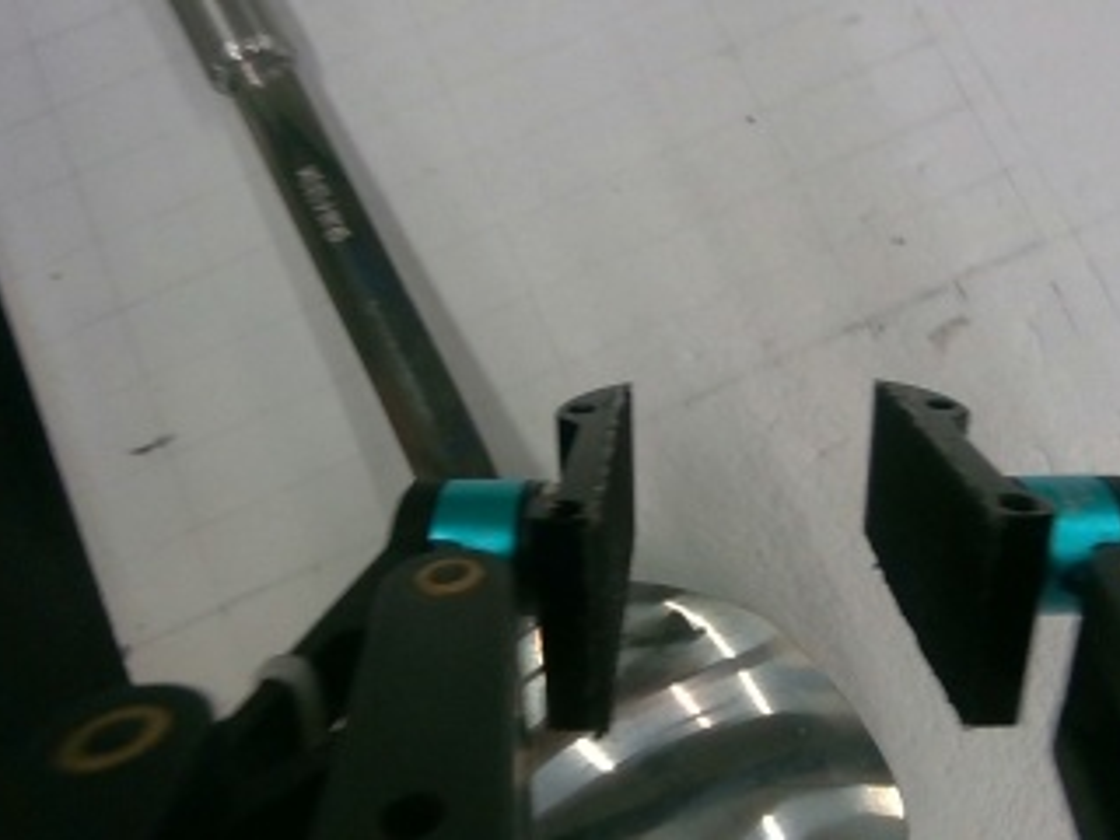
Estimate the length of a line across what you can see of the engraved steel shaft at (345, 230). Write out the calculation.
Actual size ≈ 1.5 cm
Edges: (311, 249), (369, 218)
Apparent size = √((369 - 311)² + (249 - 218)²) = 66 px
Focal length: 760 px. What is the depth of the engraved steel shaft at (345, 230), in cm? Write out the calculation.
Distance from the camera = focal length × actual size / apparent size = 760 × 1.5 / 66 = 17.3 cm
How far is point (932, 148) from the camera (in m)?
0.18
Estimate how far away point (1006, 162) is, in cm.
18.4
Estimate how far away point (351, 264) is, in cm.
17.2
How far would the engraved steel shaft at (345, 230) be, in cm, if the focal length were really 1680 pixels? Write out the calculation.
Distance from the camera = focal length × actual size / apparent size = 1680 × 1.5 / 66 = 38.2 cm
